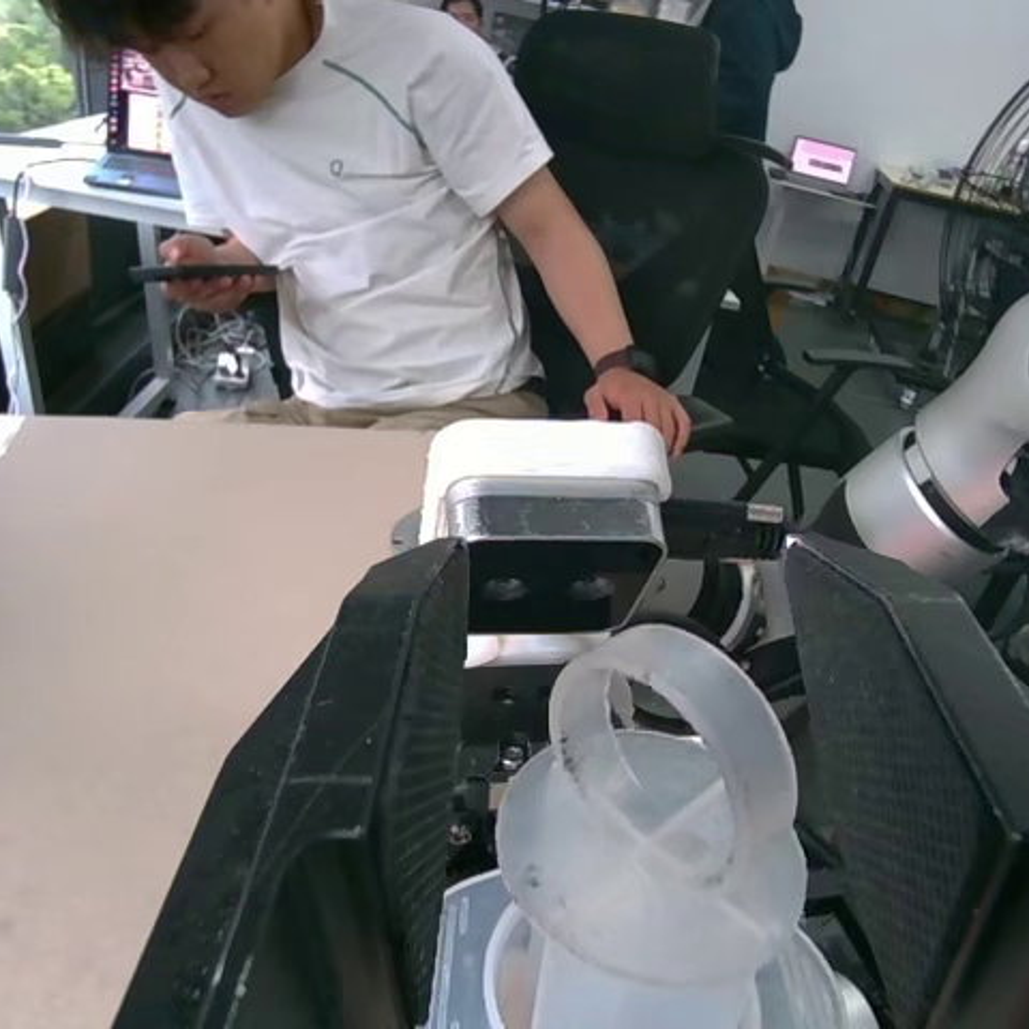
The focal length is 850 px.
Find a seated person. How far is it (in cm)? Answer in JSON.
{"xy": [359, 204], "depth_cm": 98.9}
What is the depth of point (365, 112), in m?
0.94
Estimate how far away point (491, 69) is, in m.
0.96
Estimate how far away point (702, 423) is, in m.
0.94
